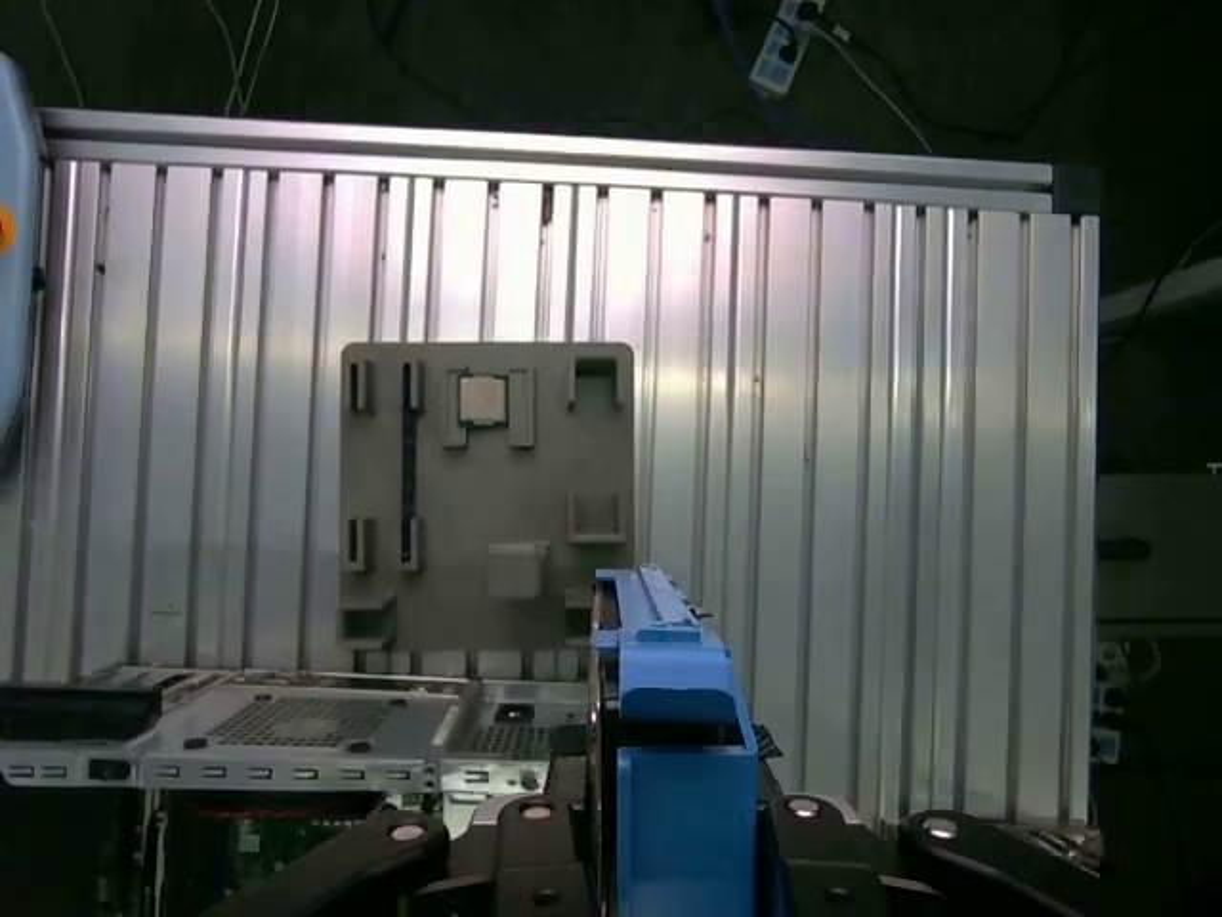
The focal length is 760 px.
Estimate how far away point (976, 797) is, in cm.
55.1
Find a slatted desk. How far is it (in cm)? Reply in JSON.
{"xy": [860, 480], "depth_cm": 55.5}
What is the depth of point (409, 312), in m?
0.547
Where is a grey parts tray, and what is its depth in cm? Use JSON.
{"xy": [556, 480], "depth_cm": 53.6}
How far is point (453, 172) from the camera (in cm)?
55.1
